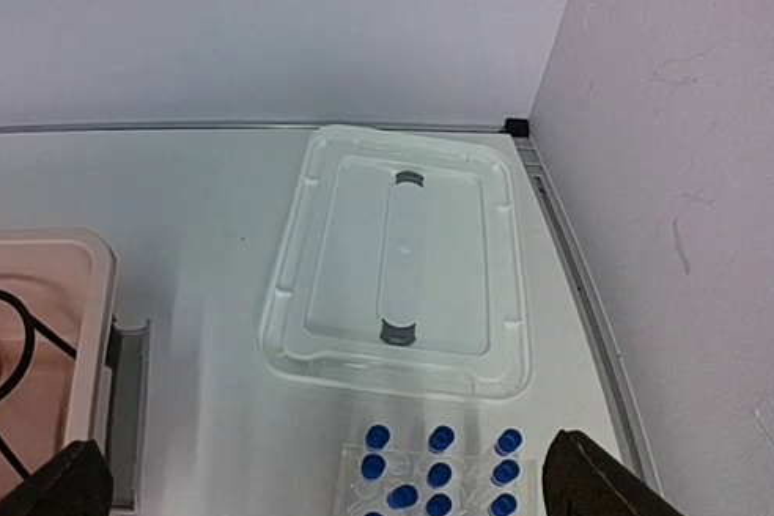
To line the hand up with the rack @ (472, 510), how far left or right, and how far up or down?
A) right by 4.0 inches, up by 9.6 inches B) right by 4.0 inches, down by 9.6 inches C) left by 4.0 inches, down by 9.6 inches D) left by 4.0 inches, up by 9.6 inches
Answer: B
